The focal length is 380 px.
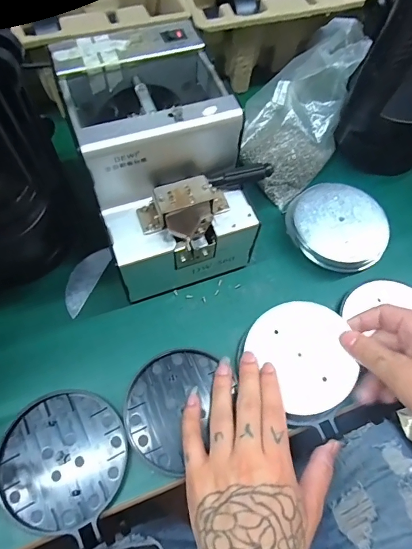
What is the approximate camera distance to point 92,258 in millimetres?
388

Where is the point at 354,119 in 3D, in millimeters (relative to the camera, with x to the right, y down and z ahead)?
(141, -147, 363)

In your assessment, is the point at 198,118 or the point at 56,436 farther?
the point at 56,436

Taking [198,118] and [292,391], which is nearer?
[198,118]

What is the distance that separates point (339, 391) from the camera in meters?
0.310

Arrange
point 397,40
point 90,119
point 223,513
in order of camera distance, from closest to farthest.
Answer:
point 223,513, point 397,40, point 90,119

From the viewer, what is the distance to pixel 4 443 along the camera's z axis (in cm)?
30.5

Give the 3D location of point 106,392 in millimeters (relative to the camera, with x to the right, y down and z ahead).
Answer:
(-86, 102, 331)

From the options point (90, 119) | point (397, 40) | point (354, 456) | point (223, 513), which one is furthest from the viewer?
point (354, 456)

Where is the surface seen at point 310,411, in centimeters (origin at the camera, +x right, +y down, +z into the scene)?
(8.5, 11.2, 31.1)

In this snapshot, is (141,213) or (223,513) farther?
(141,213)

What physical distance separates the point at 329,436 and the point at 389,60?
0.306 m

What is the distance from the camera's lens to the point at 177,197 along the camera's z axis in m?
0.299

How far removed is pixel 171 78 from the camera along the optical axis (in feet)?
1.095

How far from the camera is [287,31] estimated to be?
478 millimetres

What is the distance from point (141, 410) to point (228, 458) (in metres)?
0.086

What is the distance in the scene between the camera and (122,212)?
0.319m

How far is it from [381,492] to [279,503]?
0.241 m

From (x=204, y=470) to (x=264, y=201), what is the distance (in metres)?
0.278

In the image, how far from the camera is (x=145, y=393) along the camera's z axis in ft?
1.088

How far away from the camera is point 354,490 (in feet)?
1.440

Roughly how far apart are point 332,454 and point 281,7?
18.08 inches

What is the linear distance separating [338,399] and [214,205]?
188mm
